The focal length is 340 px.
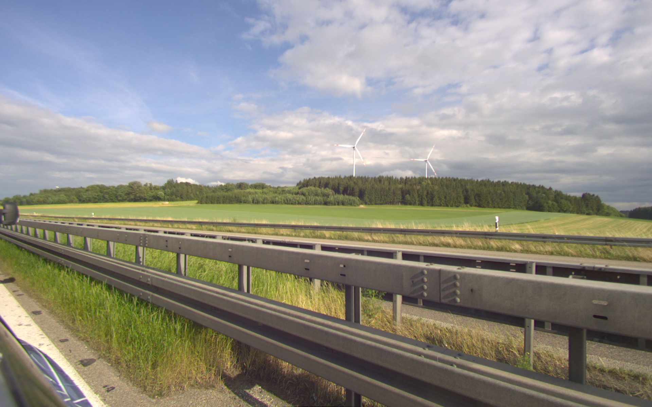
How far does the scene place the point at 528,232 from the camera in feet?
50.0

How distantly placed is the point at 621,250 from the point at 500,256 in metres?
4.23

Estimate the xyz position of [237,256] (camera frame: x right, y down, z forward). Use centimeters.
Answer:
(-302, 191, 1230)

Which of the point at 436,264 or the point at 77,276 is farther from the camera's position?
the point at 436,264

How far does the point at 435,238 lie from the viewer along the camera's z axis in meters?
15.9

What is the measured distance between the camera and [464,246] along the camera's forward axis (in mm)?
14828

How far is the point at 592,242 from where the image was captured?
12177 mm

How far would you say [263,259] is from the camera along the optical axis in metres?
11.4

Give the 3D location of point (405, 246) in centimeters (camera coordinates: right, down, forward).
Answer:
(397, 201, 1580)

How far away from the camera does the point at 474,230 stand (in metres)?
15.6

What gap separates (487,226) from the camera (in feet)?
52.1

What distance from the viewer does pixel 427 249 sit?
14.4m

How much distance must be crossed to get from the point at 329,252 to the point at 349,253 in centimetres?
87

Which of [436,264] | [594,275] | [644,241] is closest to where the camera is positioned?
[594,275]

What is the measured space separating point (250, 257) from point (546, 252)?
36.3 feet

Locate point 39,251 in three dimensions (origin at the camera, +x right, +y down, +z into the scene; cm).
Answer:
(-658, 111, 793)

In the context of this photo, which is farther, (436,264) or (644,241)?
(644,241)

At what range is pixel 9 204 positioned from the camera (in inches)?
214

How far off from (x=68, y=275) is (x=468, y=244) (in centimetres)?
1410

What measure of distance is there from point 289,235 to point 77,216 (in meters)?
55.4

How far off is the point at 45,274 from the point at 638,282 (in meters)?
12.2

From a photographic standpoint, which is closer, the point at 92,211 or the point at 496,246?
the point at 496,246

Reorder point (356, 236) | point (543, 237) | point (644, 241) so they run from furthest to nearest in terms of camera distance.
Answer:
point (356, 236) → point (543, 237) → point (644, 241)
